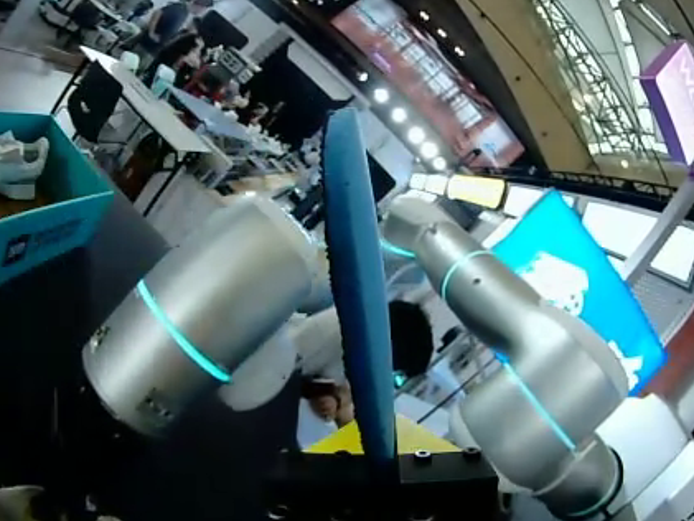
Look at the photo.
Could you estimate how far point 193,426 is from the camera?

52.6 centimetres.

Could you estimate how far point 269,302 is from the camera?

23.0 centimetres.

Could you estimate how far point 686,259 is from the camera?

174.2 centimetres.

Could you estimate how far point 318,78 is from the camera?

617.5 centimetres.

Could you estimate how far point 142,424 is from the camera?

19.2 centimetres.

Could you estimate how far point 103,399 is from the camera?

17.8 centimetres.

